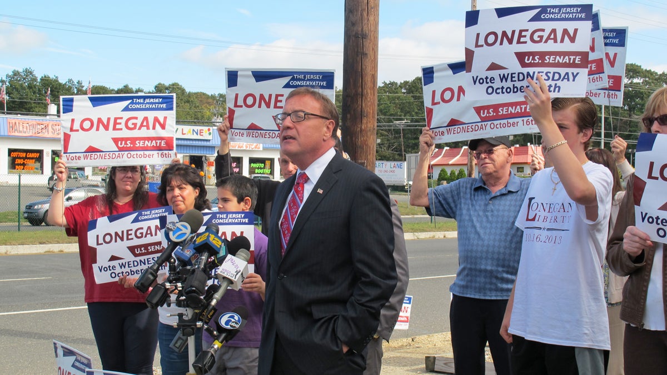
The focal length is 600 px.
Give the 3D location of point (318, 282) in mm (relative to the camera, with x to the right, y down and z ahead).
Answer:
(-70, 438, 2762)

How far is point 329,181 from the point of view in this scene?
286 centimetres

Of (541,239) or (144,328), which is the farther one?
(144,328)

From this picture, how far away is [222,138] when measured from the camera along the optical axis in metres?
5.52

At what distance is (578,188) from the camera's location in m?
2.87

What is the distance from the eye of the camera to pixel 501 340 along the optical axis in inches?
157

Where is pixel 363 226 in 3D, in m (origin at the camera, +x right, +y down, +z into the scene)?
(0.14, 0.18, 2.73)

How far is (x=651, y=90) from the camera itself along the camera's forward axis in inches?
2334

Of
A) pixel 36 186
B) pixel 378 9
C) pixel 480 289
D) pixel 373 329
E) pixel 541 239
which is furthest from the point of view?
pixel 36 186

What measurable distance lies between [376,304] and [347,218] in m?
0.41

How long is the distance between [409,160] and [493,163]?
72.7ft

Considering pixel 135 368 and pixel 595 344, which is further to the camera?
pixel 135 368

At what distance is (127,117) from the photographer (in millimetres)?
5227

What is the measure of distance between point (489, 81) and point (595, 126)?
119 centimetres

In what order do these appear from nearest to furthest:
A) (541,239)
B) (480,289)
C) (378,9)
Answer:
(541,239) → (480,289) → (378,9)

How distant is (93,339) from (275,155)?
49190 millimetres

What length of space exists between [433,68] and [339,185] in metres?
2.73

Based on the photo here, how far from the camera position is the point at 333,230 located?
2.76 m

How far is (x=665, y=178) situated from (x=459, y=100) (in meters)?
2.36

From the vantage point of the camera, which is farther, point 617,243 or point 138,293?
point 138,293

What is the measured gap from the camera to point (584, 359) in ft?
9.93

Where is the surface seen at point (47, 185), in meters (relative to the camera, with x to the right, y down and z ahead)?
(-18.25, -0.11, 38.22)

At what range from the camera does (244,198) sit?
428 cm
